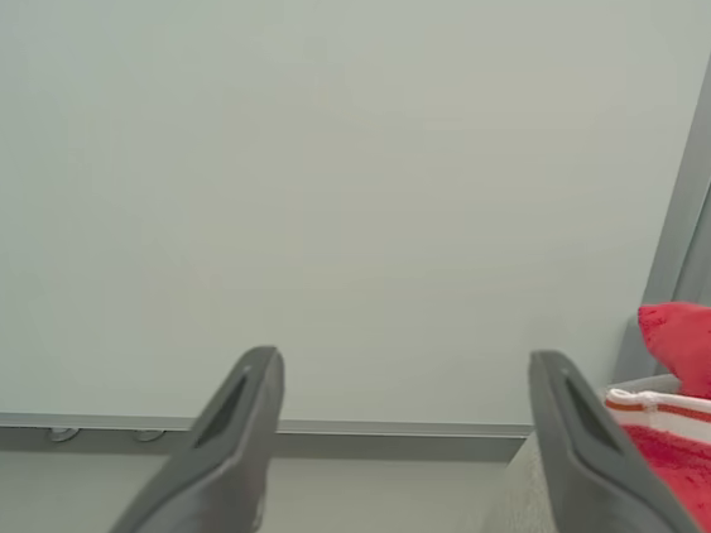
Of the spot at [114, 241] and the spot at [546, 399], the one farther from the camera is the spot at [114, 241].
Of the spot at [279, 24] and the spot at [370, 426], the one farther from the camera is the spot at [370, 426].
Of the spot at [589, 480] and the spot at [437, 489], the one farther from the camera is the spot at [437, 489].
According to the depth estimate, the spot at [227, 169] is 60.1 cm from the camera.
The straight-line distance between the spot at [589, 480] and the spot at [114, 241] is 62.3 cm.
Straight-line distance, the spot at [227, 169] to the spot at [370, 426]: 32.8 cm.
